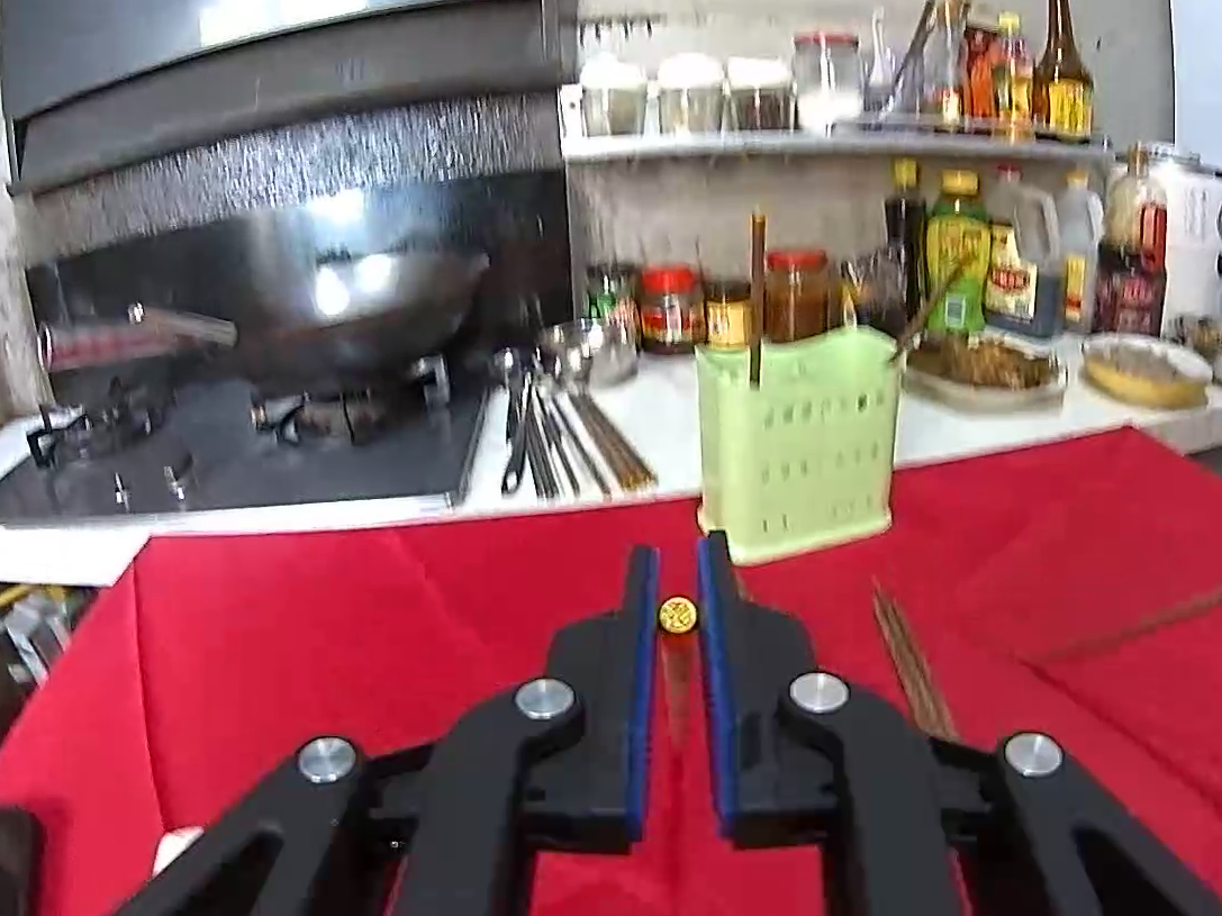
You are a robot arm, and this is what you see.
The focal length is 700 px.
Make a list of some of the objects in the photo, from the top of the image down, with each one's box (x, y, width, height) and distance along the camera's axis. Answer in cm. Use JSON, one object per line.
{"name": "glass jar", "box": [793, 31, 72, 104], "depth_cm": 79.3}
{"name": "glass jar", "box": [726, 57, 69, 74], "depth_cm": 79.0}
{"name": "dark glass bottle", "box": [884, 158, 45, 160], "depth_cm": 92.7}
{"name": "green sauce bottle", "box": [925, 171, 67, 165], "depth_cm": 92.4}
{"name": "glass jar", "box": [764, 250, 75, 94], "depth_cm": 90.6}
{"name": "black wok", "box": [40, 250, 449, 147], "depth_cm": 60.6}
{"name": "glass jar", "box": [585, 263, 54, 83], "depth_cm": 89.1}
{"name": "glass jar", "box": [639, 264, 66, 91], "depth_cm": 89.6}
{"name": "glass jar", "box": [706, 280, 45, 70], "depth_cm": 92.5}
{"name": "stainless steel bowl", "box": [537, 319, 102, 69], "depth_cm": 82.3}
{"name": "light green plastic basket", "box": [697, 327, 203, 238], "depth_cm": 46.7}

